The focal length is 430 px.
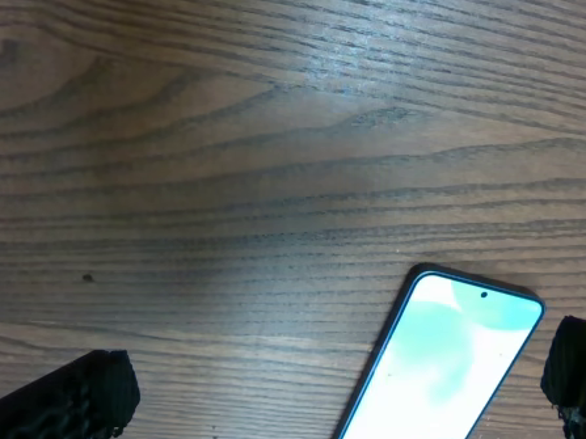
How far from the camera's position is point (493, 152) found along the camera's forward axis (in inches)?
7.17

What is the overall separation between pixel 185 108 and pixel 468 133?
11.7 centimetres

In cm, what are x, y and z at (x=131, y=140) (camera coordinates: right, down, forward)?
(-6.3, -3.1, 17.2)

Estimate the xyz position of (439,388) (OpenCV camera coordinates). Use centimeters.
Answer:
(7.9, 9.1, 22.3)

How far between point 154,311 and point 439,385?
0.498ft

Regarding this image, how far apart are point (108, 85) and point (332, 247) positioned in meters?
0.111

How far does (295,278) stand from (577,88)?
5.88 inches

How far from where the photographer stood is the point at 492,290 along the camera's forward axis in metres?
0.200

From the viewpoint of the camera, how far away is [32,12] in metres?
0.154

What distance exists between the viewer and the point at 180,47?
0.160m

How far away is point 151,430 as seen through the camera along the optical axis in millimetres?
231

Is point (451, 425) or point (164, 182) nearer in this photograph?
point (164, 182)

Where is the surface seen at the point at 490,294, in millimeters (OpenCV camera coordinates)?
(97, 37, 200)

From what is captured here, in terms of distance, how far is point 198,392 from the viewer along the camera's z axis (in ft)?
0.732

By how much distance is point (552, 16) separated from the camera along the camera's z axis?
162 millimetres

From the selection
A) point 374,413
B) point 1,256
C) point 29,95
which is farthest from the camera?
point 374,413

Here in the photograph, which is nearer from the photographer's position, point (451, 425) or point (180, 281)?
point (180, 281)

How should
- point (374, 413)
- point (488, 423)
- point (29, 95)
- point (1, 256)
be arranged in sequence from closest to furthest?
1. point (29, 95)
2. point (1, 256)
3. point (374, 413)
4. point (488, 423)

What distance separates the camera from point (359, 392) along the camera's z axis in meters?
0.223

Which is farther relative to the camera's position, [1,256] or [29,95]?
[1,256]

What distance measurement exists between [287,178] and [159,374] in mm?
120

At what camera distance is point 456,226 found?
195mm

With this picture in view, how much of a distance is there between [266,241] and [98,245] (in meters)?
0.071
